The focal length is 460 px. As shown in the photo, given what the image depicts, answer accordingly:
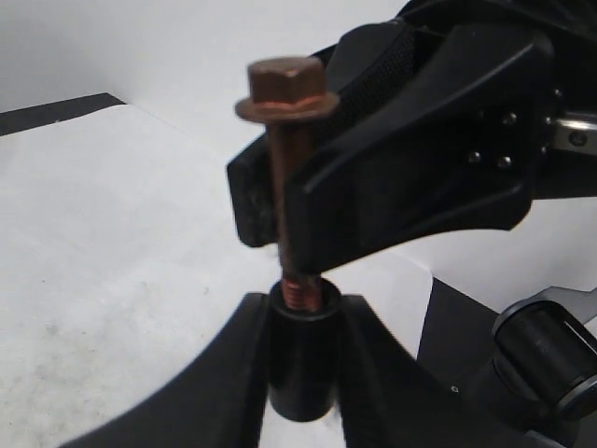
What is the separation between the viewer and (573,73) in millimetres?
127

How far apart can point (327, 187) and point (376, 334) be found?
3.2 cm

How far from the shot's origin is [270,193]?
104 mm

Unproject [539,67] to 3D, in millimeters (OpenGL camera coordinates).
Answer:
(59, 34, -115)

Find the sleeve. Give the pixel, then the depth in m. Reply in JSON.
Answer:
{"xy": [300, 358], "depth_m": 0.106}

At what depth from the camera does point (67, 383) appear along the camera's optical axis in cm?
36.7

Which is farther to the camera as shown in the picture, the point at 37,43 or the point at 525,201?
the point at 37,43

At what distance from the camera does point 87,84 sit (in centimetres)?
84.0

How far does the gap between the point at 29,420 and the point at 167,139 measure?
52.5 centimetres

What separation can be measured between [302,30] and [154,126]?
1.045 ft

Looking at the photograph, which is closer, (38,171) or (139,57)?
(38,171)

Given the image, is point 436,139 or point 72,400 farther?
point 72,400

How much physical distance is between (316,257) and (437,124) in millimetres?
47

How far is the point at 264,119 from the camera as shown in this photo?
3.36 inches

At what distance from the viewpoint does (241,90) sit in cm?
74.2

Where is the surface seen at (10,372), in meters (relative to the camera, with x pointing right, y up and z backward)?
(-0.221, -0.130, -0.356)

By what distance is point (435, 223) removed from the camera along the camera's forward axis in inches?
4.66

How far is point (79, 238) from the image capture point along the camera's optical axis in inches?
19.93
